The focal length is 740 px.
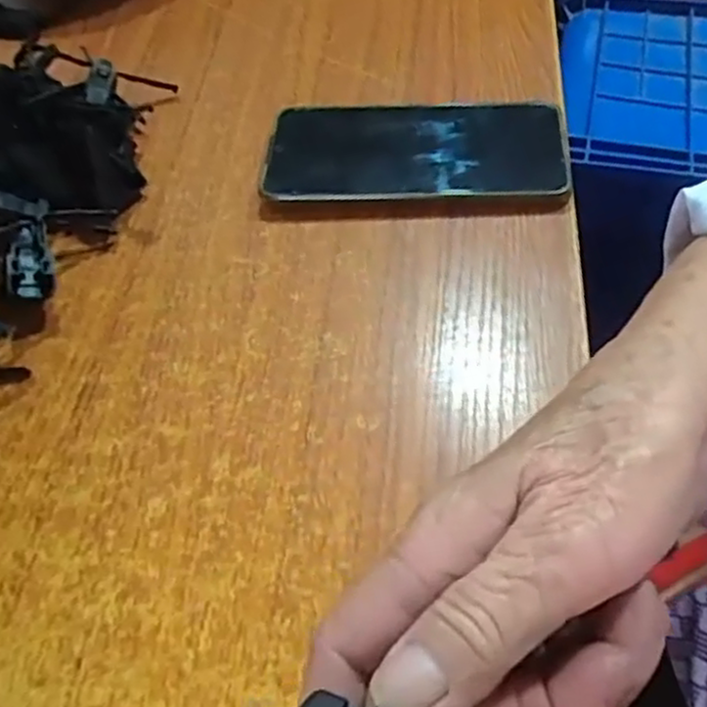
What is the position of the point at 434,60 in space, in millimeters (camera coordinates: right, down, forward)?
(51, -186, 455)

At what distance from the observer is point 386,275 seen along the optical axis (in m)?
0.37

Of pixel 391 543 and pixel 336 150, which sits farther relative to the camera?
pixel 336 150

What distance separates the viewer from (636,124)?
69.2cm

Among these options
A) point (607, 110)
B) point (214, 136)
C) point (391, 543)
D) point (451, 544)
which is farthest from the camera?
point (607, 110)

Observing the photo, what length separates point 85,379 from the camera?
0.35 meters

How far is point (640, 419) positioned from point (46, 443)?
0.26 metres

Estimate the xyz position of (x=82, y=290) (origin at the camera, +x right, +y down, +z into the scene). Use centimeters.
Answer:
(-13.7, -3.2, 38.2)

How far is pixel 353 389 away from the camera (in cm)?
33.2

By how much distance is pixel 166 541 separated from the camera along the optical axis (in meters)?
0.30

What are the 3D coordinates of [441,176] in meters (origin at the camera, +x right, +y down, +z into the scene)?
(0.047, -0.094, 0.385)

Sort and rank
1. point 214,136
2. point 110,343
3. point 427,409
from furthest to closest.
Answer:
1. point 214,136
2. point 110,343
3. point 427,409

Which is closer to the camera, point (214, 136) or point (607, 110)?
point (214, 136)

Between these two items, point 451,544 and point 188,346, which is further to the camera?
point 188,346

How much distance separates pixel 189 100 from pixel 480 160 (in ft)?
0.66

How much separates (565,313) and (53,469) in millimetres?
236

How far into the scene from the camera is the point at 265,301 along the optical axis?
1.194 feet

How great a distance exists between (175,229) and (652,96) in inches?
21.52

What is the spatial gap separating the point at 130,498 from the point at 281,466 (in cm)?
6.2

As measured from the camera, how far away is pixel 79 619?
28.9 centimetres

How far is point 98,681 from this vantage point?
0.28 m

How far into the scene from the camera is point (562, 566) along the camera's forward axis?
0.17 meters

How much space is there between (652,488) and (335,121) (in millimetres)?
308
